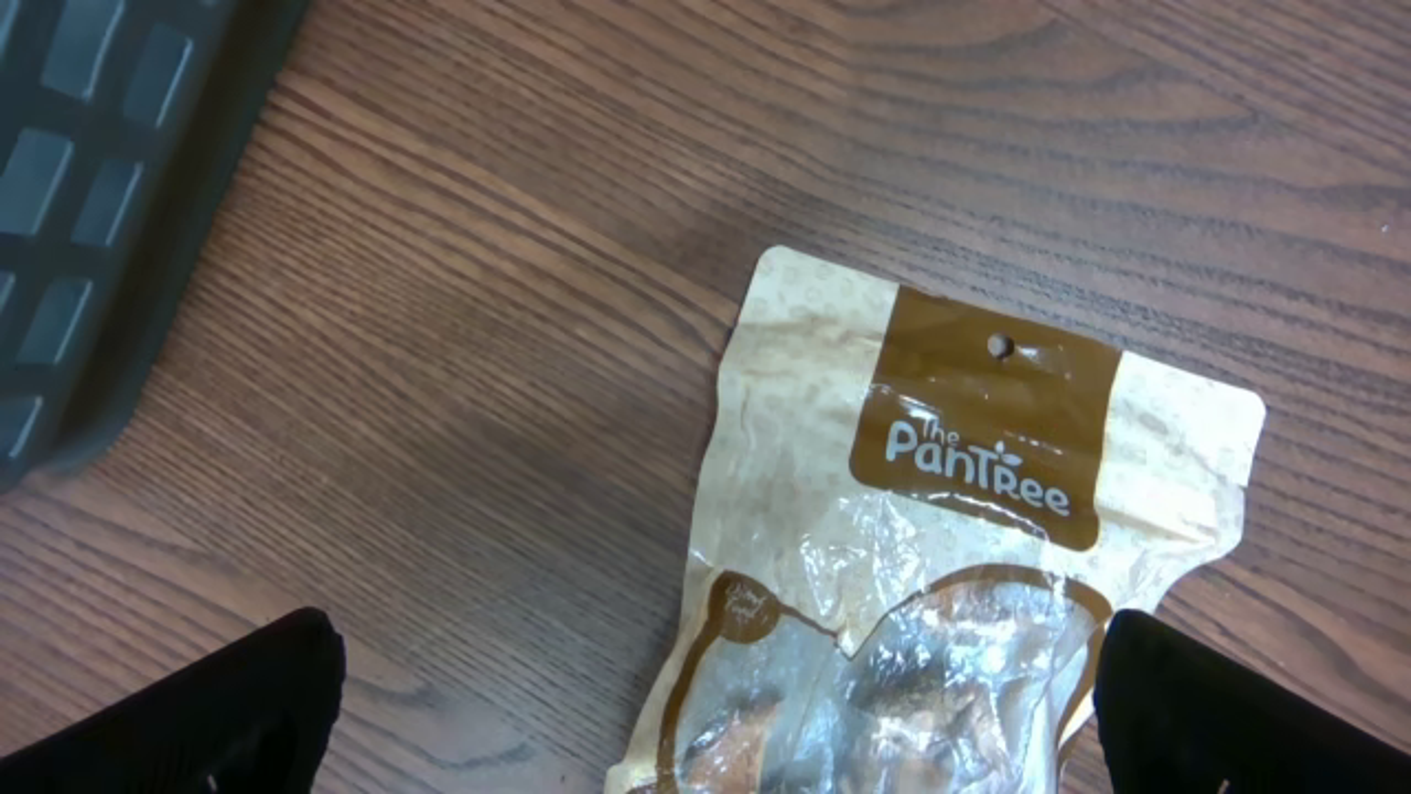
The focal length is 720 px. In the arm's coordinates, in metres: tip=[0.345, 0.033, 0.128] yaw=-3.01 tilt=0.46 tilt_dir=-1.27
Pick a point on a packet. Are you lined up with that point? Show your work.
Packet: at (977, 475)
Going straight down, the gripper lands at: (737, 511)
Gap right in the picture ~ 0.067 m
Gap up in the picture ~ 0.012 m
Picture right, in the arm's axes = (cos(yaw), sin(yaw)) = (cos(-3.01), sin(-3.01)) = (-0.991, -0.131)
Picture up, in the arm's axes = (-sin(yaw), cos(yaw)) = (0.131, -0.991)
Move = gap right * picture right + gap up * picture up = 0.067 * (-0.991, -0.131) + 0.012 * (0.131, -0.991) = (-0.065, -0.021) m
New position = tip + move = (0.345, 0.033) + (-0.065, -0.021) = (0.280, 0.012) m
Distance to move = sqrt((-0.065)**2 + (-0.021)**2) = 0.068 m
Lined up (within 0.02 m)? 0.068 >= 0.02, so no
